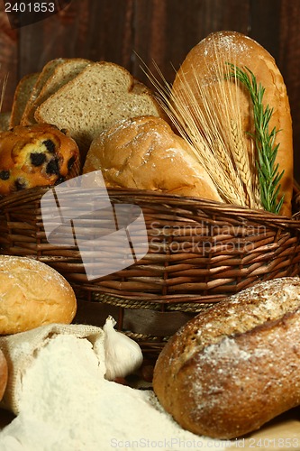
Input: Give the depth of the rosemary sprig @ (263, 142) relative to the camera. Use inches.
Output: 37.0in
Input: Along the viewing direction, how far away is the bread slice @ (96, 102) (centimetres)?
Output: 102.6cm
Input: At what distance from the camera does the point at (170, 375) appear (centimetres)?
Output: 78.7cm
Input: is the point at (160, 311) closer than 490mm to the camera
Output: No
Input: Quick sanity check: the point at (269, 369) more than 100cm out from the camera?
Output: No
